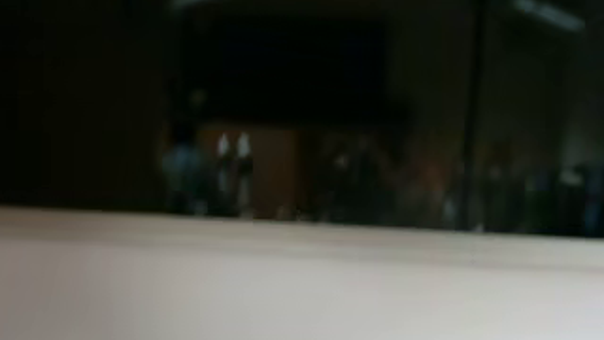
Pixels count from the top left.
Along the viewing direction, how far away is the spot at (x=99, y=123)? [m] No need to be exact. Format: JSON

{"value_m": 0.85}

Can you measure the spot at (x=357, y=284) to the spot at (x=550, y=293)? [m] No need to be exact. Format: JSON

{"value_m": 0.21}

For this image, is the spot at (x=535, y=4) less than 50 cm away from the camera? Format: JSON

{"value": false}

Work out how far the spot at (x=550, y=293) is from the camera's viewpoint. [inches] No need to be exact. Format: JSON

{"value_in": 25}

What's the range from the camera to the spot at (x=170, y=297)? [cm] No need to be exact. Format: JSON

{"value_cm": 69}

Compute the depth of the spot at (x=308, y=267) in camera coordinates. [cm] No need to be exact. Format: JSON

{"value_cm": 67}

